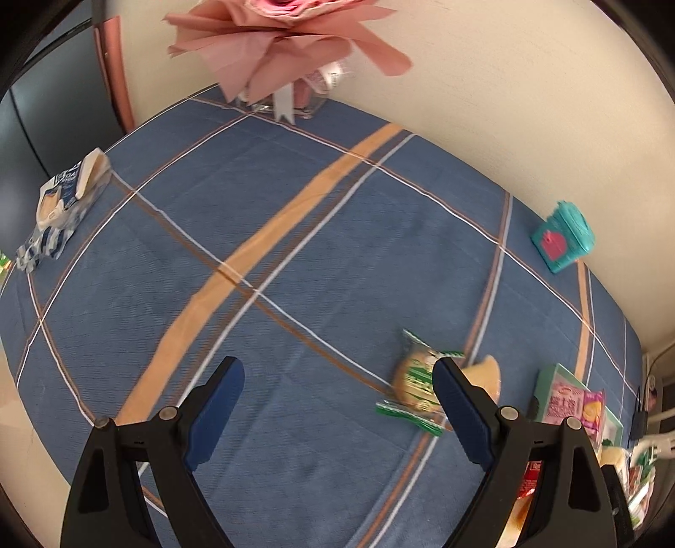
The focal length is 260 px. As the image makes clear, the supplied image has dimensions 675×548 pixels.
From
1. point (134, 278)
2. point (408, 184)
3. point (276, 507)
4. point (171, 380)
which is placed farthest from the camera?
point (408, 184)

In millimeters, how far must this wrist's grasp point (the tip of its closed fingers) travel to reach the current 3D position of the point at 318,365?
75

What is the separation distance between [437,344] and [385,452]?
107 millimetres

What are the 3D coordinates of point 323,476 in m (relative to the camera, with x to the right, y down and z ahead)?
(-0.010, 0.144, 0.162)

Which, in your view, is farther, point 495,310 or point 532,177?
point 532,177

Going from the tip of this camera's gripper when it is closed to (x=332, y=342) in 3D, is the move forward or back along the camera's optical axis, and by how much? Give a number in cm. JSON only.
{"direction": "forward", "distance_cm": 7.9}

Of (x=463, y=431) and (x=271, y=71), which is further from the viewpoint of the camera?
(x=271, y=71)

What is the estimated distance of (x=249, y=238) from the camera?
0.24 meters

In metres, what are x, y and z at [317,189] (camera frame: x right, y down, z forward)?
(-0.021, -0.113, 0.276)

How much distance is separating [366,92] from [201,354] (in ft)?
1.61

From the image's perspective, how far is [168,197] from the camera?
9.68 inches

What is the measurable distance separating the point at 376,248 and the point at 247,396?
0.18 metres

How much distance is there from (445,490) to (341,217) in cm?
28.8

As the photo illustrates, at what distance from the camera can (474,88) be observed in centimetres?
28.0

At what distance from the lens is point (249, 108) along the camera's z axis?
13.61 inches

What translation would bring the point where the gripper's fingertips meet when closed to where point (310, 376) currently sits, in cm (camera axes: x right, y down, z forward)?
(-2.0, 3.3, 6.4)

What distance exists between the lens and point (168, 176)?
25.9 centimetres

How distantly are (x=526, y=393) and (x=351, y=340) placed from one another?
207mm

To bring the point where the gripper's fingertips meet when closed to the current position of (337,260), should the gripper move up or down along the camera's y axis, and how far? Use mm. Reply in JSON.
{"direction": "up", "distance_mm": 62}

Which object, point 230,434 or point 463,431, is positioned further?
point 230,434

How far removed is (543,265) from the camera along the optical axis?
11.55 inches

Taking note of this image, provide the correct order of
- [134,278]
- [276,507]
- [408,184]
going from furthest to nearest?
1. [408,184]
2. [134,278]
3. [276,507]

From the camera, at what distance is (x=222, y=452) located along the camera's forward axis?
15.7 cm

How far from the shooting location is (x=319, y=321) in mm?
215

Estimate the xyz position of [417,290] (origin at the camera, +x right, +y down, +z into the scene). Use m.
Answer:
(0.077, 0.000, 0.241)

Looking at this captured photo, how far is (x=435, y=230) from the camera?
0.28m

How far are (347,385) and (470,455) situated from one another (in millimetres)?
137
